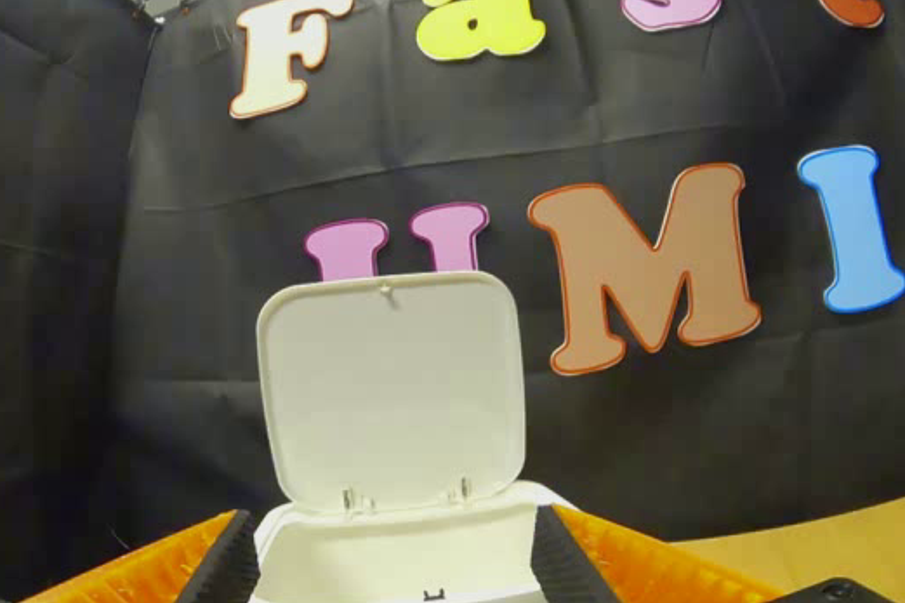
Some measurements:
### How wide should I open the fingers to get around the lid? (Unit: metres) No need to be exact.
roughly 0.19 m

